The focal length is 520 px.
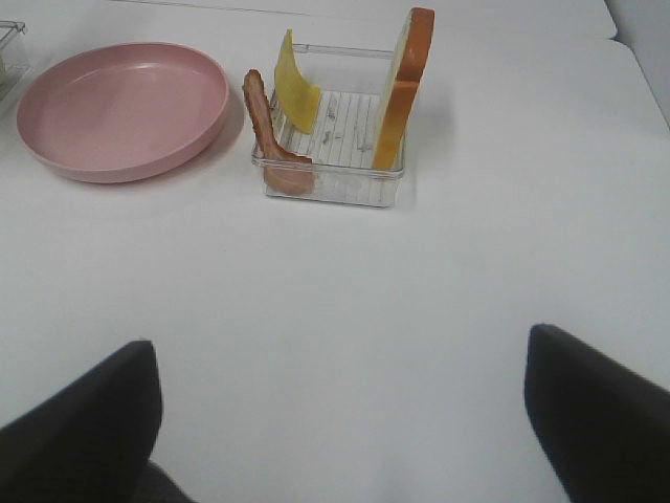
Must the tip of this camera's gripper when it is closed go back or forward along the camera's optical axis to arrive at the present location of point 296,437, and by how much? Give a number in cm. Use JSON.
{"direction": "forward", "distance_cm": 22.7}

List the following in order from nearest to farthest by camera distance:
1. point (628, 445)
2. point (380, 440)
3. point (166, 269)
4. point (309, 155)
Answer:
point (628, 445)
point (380, 440)
point (166, 269)
point (309, 155)

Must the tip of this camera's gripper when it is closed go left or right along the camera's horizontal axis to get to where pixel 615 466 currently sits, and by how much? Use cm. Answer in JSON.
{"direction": "right", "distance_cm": 4.6}

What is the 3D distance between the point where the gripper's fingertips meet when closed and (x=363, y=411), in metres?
0.255

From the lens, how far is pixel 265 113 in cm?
45.1

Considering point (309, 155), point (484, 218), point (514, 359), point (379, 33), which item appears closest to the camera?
point (514, 359)

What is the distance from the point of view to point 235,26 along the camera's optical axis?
673 millimetres

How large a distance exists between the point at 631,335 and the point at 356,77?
0.367 m

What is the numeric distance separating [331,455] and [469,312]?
151mm

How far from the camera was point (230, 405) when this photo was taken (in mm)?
361

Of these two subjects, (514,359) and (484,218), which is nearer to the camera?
(514,359)

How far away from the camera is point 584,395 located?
0.096 m

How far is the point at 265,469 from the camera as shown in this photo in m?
0.335

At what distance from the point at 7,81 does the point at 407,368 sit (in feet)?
1.764

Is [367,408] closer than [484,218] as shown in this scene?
Yes

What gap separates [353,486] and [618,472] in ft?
0.891

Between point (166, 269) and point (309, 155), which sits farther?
point (309, 155)

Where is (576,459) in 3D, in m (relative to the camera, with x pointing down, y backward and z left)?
(0.043, -0.100, -0.046)

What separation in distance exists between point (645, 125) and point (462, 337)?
341mm

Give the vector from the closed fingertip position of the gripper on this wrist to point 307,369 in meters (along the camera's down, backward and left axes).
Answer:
(0.067, -0.257, 0.020)

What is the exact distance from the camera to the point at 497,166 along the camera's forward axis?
20.30 inches

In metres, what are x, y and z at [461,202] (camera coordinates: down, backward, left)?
(-0.028, -0.484, -0.116)

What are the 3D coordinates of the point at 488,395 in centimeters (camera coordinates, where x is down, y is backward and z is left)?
(11.3, -36.7, -10.7)

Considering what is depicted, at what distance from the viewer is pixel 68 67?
0.569 metres

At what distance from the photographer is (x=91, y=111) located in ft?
1.803

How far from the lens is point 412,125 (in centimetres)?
55.4

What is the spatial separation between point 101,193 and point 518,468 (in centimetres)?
40.9
